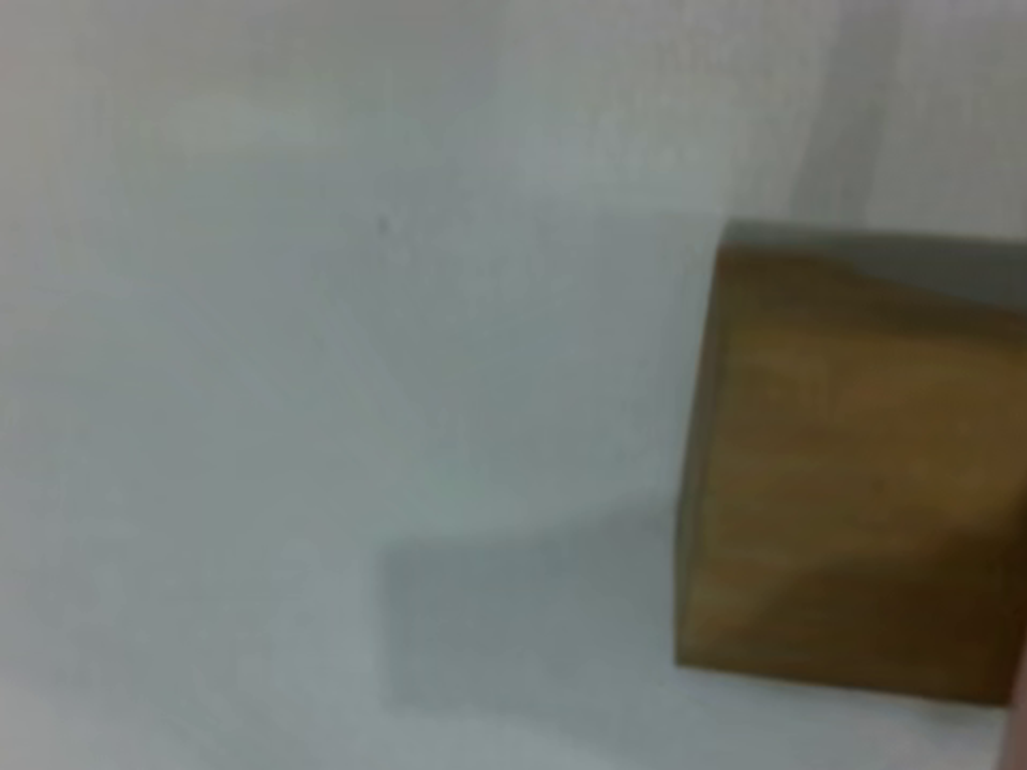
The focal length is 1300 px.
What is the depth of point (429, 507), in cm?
14.2
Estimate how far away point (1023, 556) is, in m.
0.107
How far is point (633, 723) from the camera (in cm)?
14.9
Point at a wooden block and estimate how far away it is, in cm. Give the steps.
Location: (892, 475)
Edges: (857, 686), (915, 295)
Span in pixels = sqrt((915 - 857)**2 + (686 - 295)**2) = 395 px
True span ~ 3.4 cm
Depth = focal length * true span / span in pixels = 1300 * 3.4 / 395 = 11.2 cm
